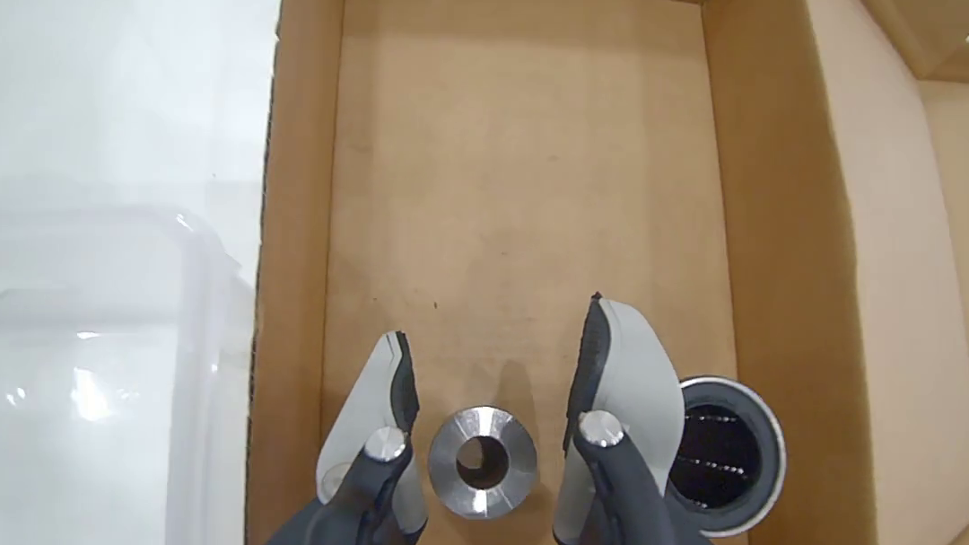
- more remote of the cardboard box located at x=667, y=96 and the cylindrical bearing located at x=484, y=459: The cardboard box
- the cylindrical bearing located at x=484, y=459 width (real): 3.8 centimetres
